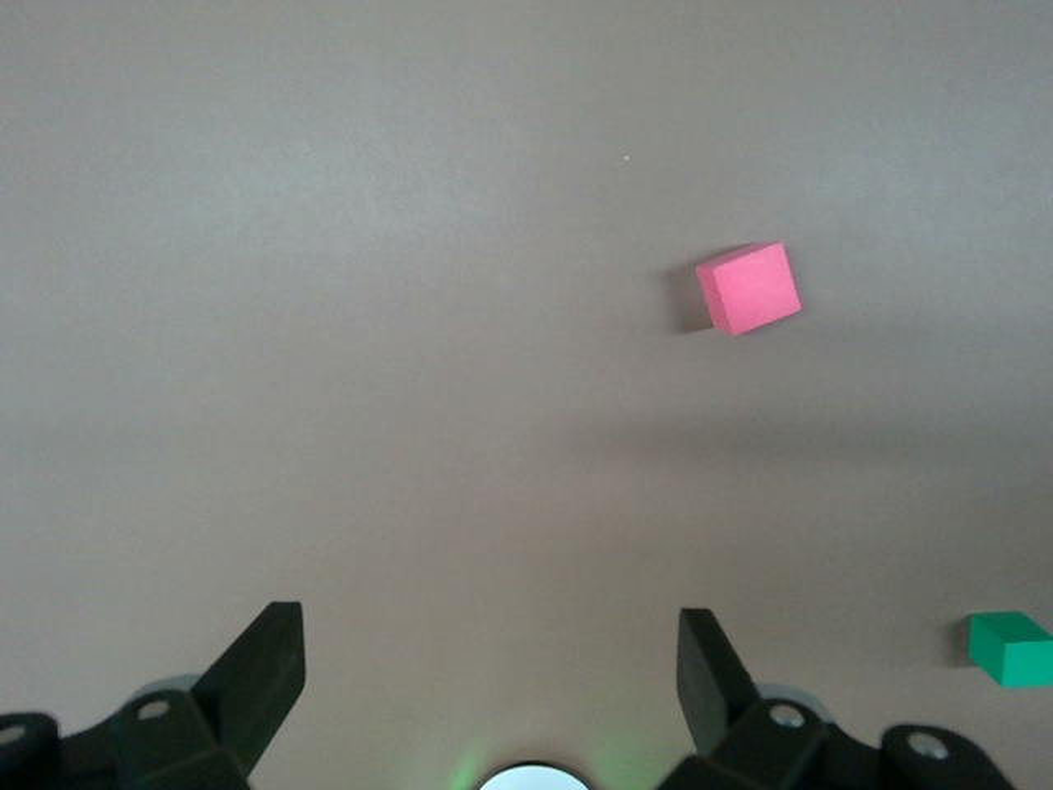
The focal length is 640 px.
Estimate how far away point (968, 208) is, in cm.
55.7
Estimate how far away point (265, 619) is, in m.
0.137
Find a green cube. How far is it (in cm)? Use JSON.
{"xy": [1011, 649], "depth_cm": 60.0}
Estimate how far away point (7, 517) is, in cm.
64.8
